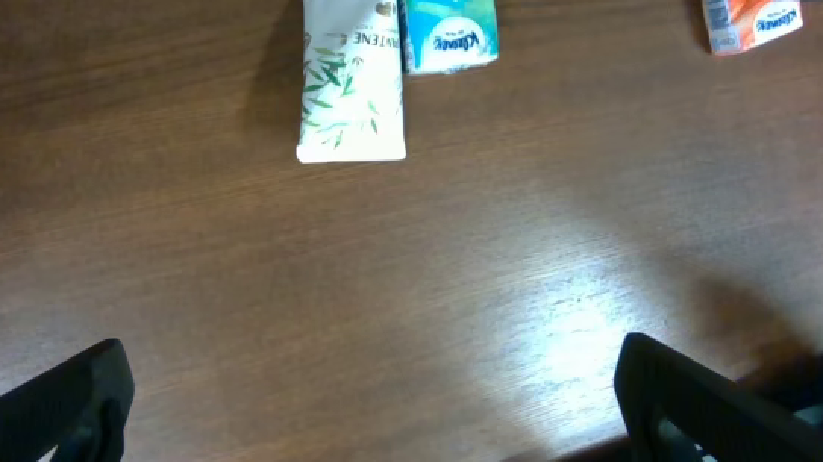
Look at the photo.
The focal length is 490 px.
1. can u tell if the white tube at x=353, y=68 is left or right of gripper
Easy: left.
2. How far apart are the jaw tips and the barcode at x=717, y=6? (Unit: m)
Approximately 0.375 meters.
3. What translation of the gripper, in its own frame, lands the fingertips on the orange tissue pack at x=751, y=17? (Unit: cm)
Shift 25.4 centimeters right, 3.3 centimeters up and 27.9 centimeters forward.
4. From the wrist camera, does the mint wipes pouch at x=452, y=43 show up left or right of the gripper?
Right, no doubt.
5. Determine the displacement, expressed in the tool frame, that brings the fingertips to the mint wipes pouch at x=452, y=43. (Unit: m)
The TCP reaches the mint wipes pouch at x=452, y=43 after a tool-frame translation of 0.044 meters right, 0.024 meters up and 0.223 meters forward.
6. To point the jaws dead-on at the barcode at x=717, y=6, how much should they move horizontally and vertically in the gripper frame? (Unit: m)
To center the barcode at x=717, y=6 on the tool axis, the gripper moves 0.236 meters right and 0.038 meters up.
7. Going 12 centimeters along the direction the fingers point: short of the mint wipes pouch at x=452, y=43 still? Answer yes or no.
Yes
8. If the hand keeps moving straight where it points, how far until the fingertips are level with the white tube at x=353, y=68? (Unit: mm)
I'd say 194 millimeters.
